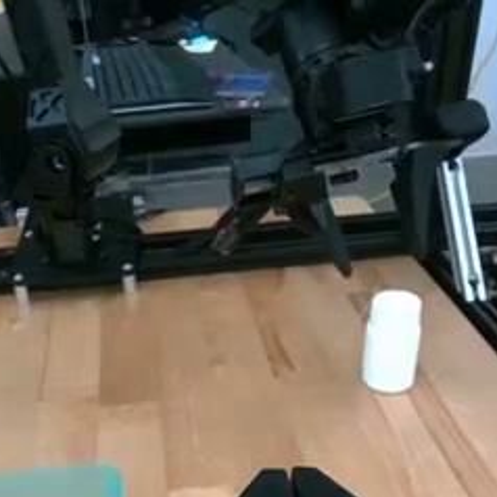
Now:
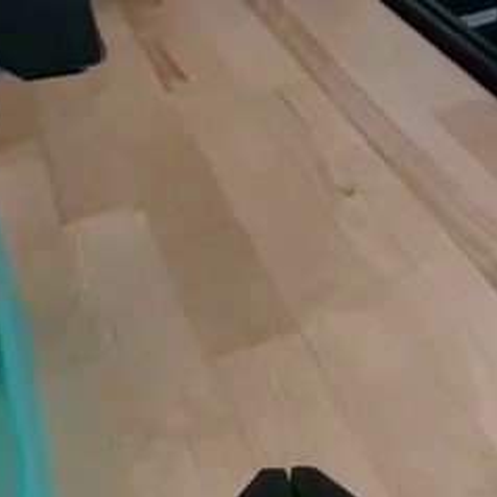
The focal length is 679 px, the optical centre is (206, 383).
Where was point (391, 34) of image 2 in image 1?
[477, 357]
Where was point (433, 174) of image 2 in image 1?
out of view
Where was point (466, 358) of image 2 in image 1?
out of view
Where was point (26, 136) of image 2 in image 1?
[148, 396]
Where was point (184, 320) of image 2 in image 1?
out of view
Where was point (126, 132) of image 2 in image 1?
[235, 409]
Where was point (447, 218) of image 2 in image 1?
out of view
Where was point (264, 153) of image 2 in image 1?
[353, 455]
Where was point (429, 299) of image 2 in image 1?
out of view
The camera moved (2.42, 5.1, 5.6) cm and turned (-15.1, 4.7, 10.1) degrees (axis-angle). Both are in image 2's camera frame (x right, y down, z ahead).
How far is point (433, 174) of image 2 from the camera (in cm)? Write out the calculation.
Match in image 1: out of view, so can't triangulate
Depth by eye ≈ 38.1 cm
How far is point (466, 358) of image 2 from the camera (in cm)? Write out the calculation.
Match in image 1: out of view, so can't triangulate
Depth by eye ≈ 29.9 cm
